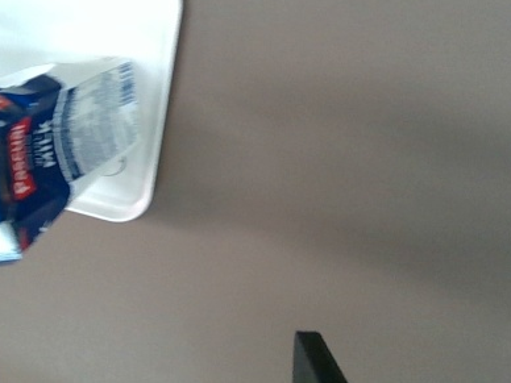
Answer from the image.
Which way should the wrist camera pan, right or left, to push the tray @ (16,1) out of the image soonest?
right
Suppose the image is mirrored across its vertical midline. Is the tray @ (16,1) then left or right of centre?
right
